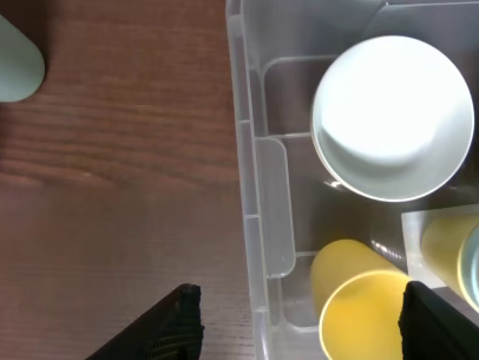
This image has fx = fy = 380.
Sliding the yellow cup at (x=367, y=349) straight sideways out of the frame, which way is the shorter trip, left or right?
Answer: Right.
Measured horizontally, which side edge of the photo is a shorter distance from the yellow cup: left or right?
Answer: Right.
